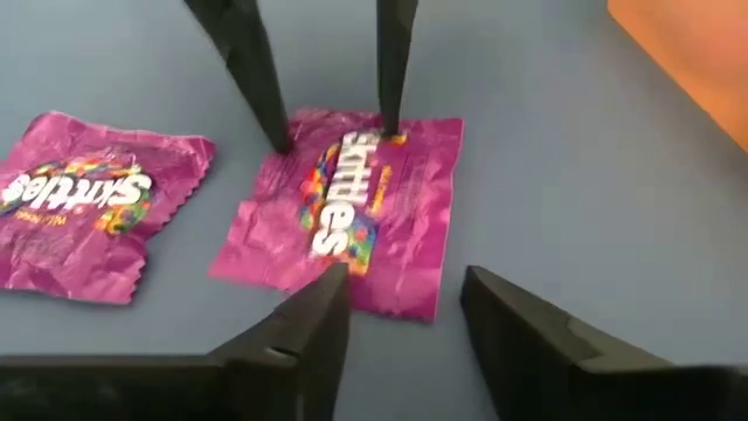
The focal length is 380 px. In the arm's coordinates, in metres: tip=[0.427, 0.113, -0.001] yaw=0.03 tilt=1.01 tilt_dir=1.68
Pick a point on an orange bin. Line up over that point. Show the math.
Orange bin: pixel (690, 33)
Where the gripper would land: (414, 281)
Error right in the picture: about 0.112 m
Error up in the picture: about 0.092 m
Picture right, in the arm's axes = (cos(yaw), sin(yaw)) = (cos(0.03), sin(0.03)) = (1.000, 0.030)
Picture up, in the arm's axes = (-sin(yaw), cos(yaw)) = (-0.030, 1.000)
Move = error right * picture right + error up * picture up = 0.112 * (1.000, 0.030) + 0.092 * (-0.030, 1.000) = (0.109, 0.095) m
Goal = tip + move = (0.427, 0.113) + (0.109, 0.095) = (0.536, 0.208) m
Distance to move = sqrt(0.109^2 + 0.095^2) = 0.145 m
Lined up already (within 0.02 m)? 0.145 >= 0.02, so no
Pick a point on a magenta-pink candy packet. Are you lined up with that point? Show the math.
Magenta-pink candy packet: pixel (97, 180)
Where the gripper would land: (414, 281)
Error right in the picture: about -0.111 m
Error up in the picture: about 0.039 m
Picture right, in the arm's axes = (cos(yaw), sin(yaw)) = (cos(0.03), sin(0.03)) = (1.000, 0.030)
Picture up, in the arm's axes = (-sin(yaw), cos(yaw)) = (-0.030, 1.000)
Move = error right * picture right + error up * picture up = -0.111 * (1.000, 0.030) + 0.039 * (-0.030, 1.000) = (-0.112, 0.036) m
Goal = tip + move = (0.427, 0.113) + (-0.112, 0.036) = (0.315, 0.149) m
Distance to move = sqrt((-0.112)^2 + 0.036^2) = 0.118 m
Lined up (within 0.02 m)? 0.118 >= 0.02, so no
